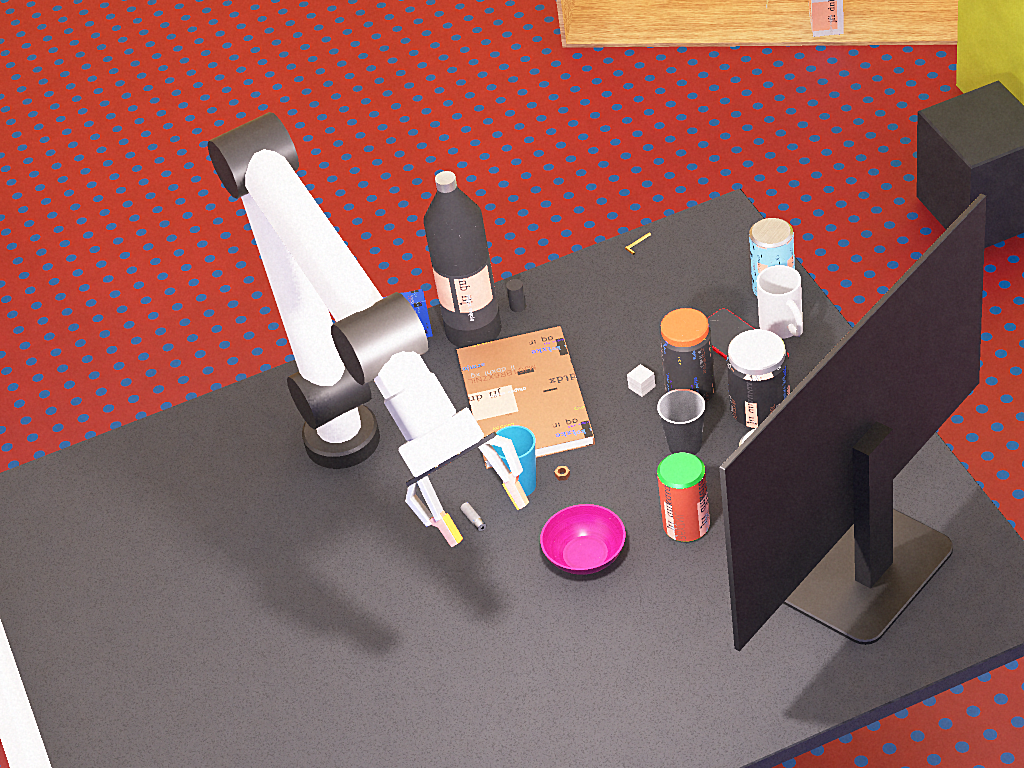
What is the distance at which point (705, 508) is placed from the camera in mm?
3171

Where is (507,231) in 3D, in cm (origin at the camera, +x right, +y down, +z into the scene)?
(-0.9, -31.5, 471.7)

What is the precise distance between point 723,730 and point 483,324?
81.5cm

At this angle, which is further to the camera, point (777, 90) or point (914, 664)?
point (777, 90)

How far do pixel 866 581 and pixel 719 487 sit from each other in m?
0.28

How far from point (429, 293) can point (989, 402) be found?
1142mm

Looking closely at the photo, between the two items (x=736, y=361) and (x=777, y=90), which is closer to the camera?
(x=736, y=361)

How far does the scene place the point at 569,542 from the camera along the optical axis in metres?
3.22

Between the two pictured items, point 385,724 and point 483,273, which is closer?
point 385,724

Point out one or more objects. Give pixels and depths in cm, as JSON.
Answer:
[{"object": "jar", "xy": [687, 352], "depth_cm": 328.9}, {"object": "bottle", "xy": [461, 265], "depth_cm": 339.6}]

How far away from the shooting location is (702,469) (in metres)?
3.13

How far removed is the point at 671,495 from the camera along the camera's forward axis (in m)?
3.13

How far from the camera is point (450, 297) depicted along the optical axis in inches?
135.79

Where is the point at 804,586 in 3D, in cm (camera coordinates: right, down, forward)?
(39.9, 27.6, 311.0)

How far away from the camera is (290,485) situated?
336.8cm

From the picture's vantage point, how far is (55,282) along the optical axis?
15.672 feet

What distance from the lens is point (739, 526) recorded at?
2749 mm

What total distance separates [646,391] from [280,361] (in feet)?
4.28
